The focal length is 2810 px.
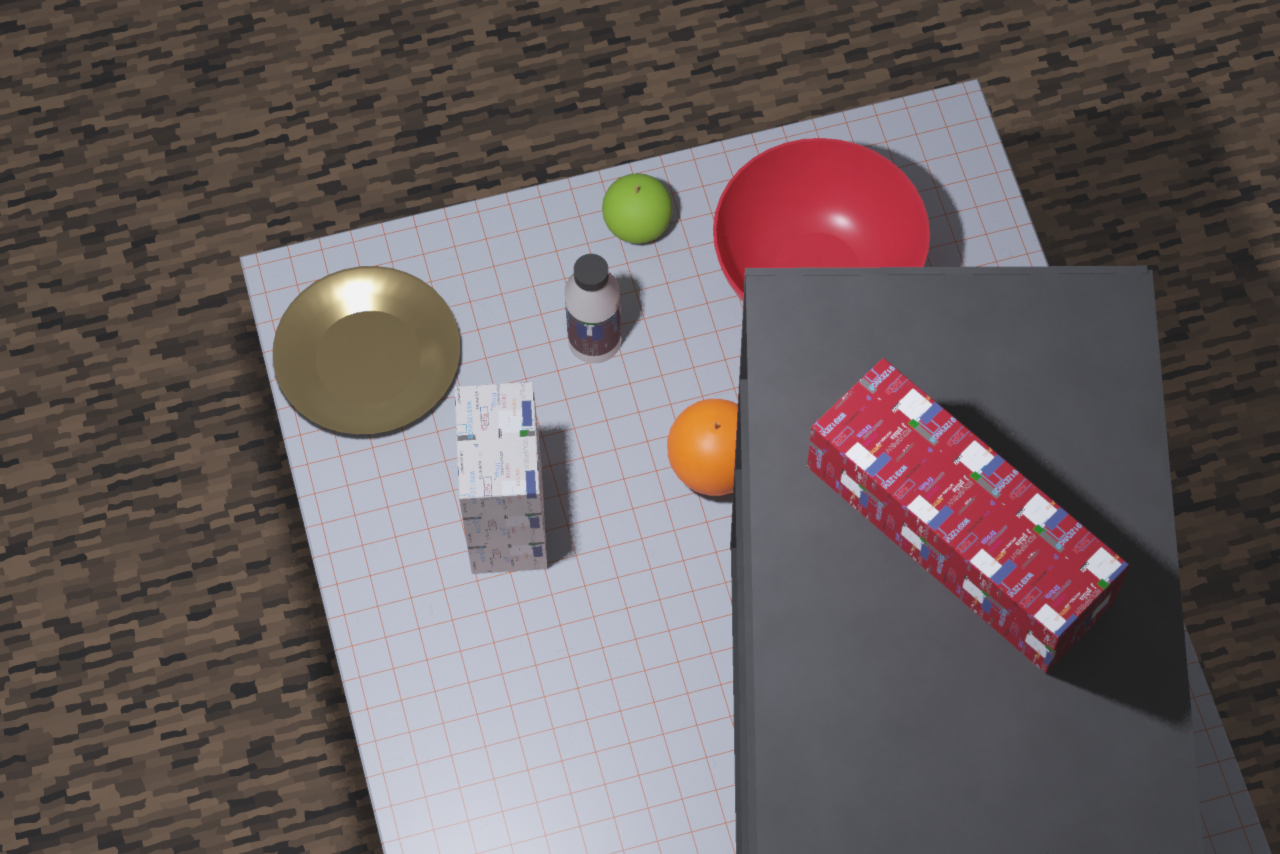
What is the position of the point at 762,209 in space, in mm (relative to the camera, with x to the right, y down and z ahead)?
(111, -197, 2535)

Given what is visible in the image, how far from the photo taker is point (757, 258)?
2.532 meters

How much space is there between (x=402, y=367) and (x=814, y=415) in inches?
26.27

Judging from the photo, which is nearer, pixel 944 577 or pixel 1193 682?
pixel 944 577

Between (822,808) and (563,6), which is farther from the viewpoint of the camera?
(563,6)

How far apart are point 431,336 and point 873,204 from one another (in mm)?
416

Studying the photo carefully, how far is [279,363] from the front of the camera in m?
2.481

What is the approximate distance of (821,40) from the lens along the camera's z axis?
3377mm

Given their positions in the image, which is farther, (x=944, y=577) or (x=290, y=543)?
(x=290, y=543)

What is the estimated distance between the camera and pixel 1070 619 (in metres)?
1.783

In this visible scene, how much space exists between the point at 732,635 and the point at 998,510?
60.3cm

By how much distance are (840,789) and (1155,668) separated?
8.83 inches

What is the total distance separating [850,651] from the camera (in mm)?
1846

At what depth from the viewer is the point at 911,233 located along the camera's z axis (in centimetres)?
250.1

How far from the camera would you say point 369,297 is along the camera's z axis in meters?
2.520

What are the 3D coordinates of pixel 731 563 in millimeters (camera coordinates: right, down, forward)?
(79, 117, 2412)

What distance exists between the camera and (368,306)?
8.267ft
